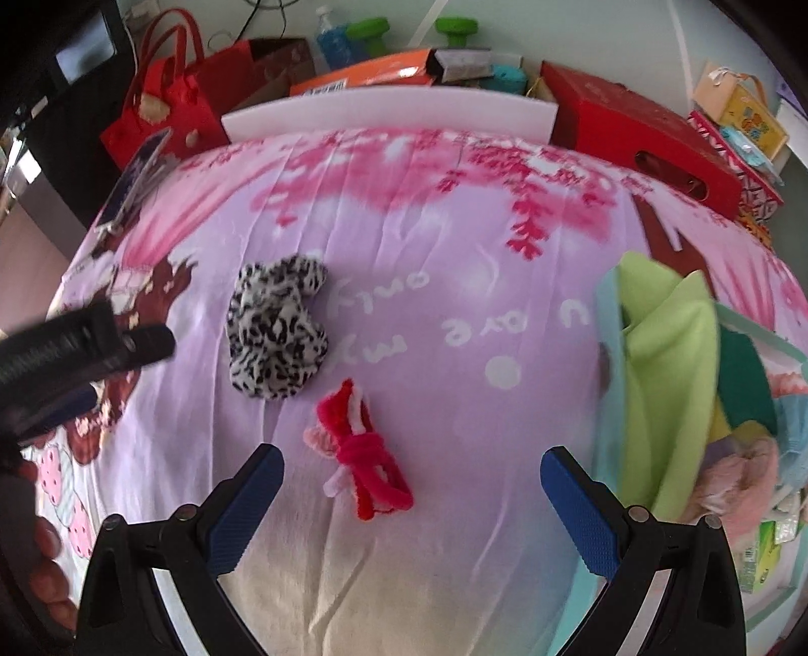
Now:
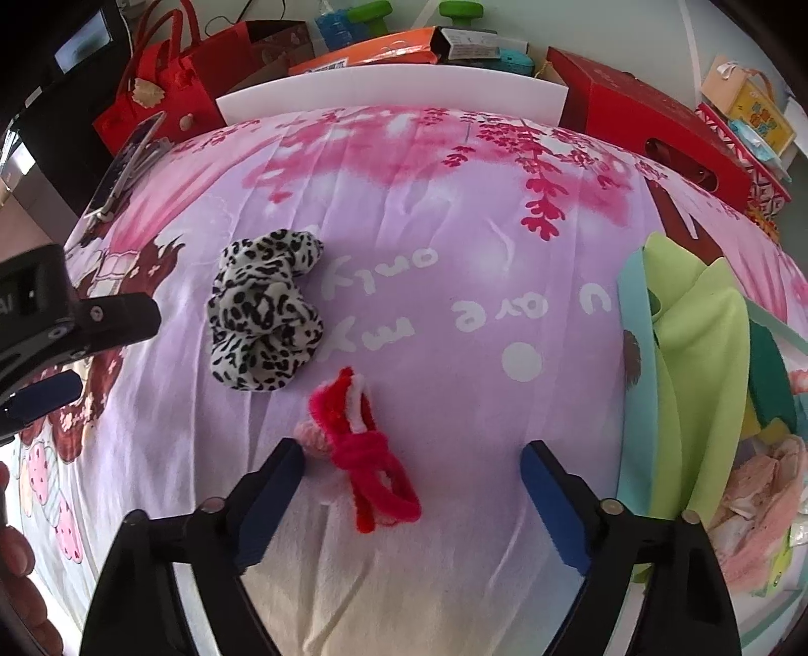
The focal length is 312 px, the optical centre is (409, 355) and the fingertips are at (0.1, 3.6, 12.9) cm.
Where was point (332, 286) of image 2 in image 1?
[335, 306]
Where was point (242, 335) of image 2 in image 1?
[259, 351]
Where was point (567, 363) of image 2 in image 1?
[545, 373]
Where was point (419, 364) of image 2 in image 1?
[412, 375]
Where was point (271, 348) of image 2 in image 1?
[284, 361]
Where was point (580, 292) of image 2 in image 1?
[560, 308]
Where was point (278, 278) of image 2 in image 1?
[290, 302]
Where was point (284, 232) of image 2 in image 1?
[293, 259]
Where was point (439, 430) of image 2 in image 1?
[429, 432]
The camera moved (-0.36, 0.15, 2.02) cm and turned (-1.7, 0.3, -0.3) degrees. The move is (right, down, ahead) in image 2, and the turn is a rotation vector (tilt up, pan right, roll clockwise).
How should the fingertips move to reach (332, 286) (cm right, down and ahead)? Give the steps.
In image 1: (335, 306)
Lens distortion: too large to triangulate
Depth by eye ≈ 15.0 cm
Right of the camera ≈ -3.9 cm
Down from the camera ≈ -3.5 cm
Offset = (right, down, depth) − fingertips = (-3.9, -3.5, 15.0) − (0.1, 3.6, 12.9) = (-4.0, -7.1, 2.1) cm
Would closing now pinch that exact spot? no
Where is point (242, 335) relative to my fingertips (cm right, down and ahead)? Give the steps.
In image 1: (259, 351)
Lens distortion: too large to triangulate
Depth by eye ≈ 11.1 cm
Right of the camera ≈ -6.6 cm
Down from the camera ≈ -0.8 cm
Offset = (right, down, depth) − fingertips = (-6.6, -0.8, 11.1) − (0.1, 3.6, 12.9) = (-6.7, -4.4, -1.8) cm
Would closing now pinch that exact spot? no
